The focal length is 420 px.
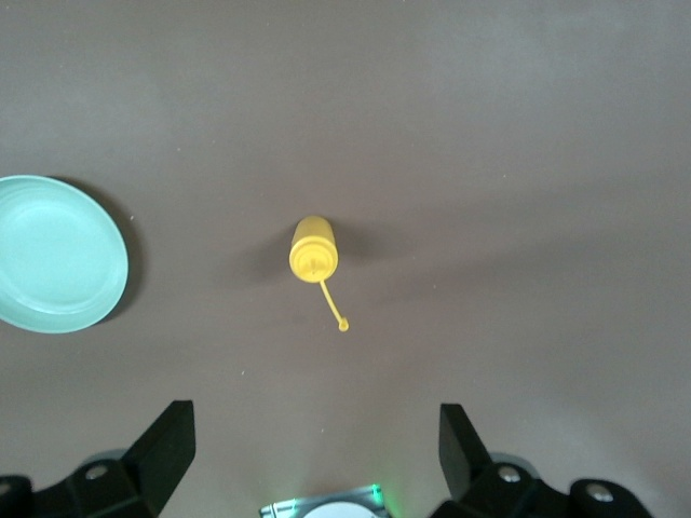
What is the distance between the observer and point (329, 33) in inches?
18.96

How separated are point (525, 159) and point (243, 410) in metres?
0.525

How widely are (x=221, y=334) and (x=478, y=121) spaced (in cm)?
43.9

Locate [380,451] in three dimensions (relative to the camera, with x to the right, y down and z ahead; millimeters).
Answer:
(51, 298, 649)

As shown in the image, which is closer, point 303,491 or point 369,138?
point 369,138

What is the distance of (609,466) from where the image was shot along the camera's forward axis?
0.693m

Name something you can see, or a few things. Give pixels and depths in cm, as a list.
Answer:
- mustard [314, 247]: 40.0 cm

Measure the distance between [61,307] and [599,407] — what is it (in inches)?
31.55

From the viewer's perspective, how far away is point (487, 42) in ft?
1.629

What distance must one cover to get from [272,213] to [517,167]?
1.057 feet

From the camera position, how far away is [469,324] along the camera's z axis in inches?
23.54

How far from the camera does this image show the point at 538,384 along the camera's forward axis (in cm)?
63.6

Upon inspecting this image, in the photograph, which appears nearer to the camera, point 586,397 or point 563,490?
point 586,397

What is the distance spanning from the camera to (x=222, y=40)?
47.5 centimetres

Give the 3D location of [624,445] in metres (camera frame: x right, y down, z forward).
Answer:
(0.456, 0.304, 0.683)

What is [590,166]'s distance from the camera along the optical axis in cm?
54.8

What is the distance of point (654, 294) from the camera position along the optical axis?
0.608 metres

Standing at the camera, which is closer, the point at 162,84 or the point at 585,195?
the point at 162,84
